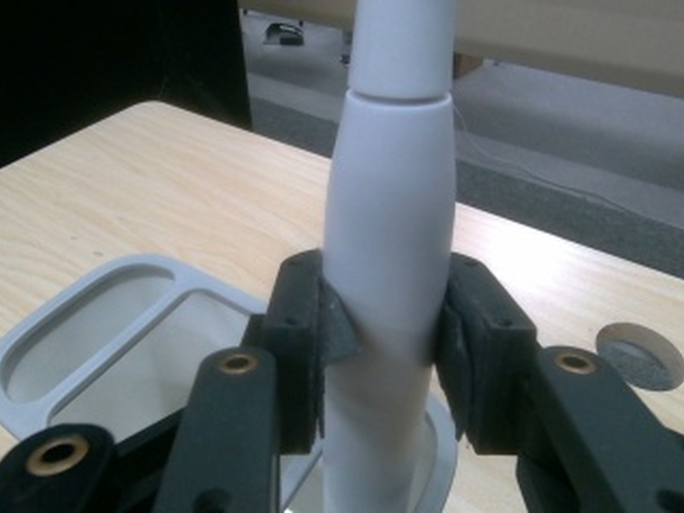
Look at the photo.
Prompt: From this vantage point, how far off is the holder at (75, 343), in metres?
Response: about 0.169 m

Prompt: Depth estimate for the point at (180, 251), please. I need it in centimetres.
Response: about 35.4 cm

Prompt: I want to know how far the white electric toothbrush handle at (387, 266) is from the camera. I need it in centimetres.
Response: about 8.3 cm

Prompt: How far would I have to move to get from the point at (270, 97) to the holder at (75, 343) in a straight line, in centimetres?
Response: about 202.1 cm

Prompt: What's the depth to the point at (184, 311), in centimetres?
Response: about 18.1 cm

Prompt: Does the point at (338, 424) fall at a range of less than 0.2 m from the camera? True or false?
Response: true

